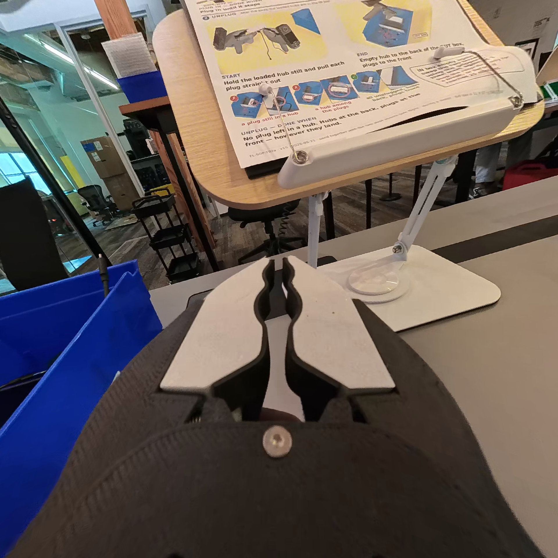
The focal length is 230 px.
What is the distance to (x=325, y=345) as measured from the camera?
0.245 ft

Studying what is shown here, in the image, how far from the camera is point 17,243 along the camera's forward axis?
951 millimetres

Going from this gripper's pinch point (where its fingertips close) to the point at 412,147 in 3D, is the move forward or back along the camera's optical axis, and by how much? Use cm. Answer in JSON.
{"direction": "forward", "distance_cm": 4.7}

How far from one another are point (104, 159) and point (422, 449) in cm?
645.6

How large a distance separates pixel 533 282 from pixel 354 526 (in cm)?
35.1

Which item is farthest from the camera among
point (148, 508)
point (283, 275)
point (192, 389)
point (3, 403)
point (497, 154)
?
point (497, 154)

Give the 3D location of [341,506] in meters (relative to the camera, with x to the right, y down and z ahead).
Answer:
(0.011, 0.040, 0.041)

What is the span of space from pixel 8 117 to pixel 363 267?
1647 mm

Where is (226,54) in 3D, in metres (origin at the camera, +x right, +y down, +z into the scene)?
(-0.049, -0.207, 0.216)

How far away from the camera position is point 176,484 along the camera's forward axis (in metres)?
0.043

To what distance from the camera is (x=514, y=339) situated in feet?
0.684

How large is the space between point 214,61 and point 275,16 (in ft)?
0.286

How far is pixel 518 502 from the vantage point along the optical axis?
0.128 metres

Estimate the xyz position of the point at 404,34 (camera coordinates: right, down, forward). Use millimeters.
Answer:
(126, -247, 236)

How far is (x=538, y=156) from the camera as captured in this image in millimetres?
2172

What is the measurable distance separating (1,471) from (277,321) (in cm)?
22.8

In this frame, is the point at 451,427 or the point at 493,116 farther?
the point at 493,116

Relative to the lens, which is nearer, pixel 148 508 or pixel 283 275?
pixel 148 508

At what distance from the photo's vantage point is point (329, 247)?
44.1 centimetres

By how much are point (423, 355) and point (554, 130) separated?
345.9 centimetres

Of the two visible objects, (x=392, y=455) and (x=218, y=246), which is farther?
(x=218, y=246)

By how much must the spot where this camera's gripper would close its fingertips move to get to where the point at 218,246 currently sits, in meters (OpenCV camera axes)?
(-0.710, -0.373, 2.584)

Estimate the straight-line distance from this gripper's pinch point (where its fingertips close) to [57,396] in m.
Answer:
0.161

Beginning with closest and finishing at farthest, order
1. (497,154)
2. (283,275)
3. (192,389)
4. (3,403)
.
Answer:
1. (192,389)
2. (283,275)
3. (3,403)
4. (497,154)

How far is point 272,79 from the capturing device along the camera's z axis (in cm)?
21.2

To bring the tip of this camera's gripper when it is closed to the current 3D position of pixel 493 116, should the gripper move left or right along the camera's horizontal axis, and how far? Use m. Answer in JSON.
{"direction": "right", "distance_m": 0.173}

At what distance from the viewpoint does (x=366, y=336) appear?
0.256ft
